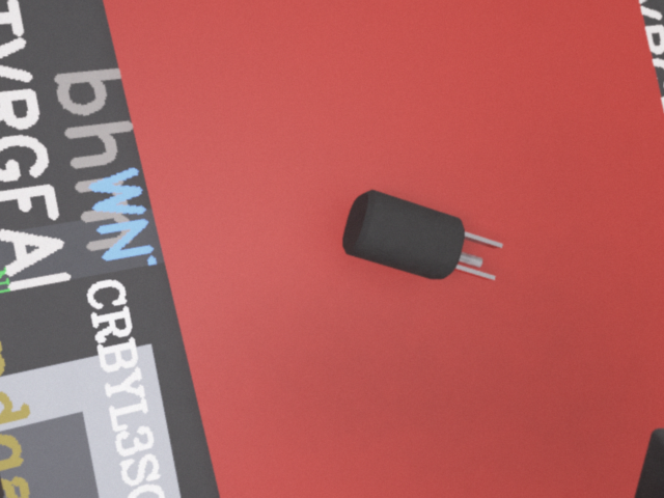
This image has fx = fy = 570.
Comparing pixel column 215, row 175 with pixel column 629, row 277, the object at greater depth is pixel column 629, row 277.
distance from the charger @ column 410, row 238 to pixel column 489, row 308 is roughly 6.0 centimeters
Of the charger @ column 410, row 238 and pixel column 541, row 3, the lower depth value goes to the charger @ column 410, row 238.
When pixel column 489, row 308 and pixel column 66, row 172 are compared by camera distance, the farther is pixel column 489, row 308.
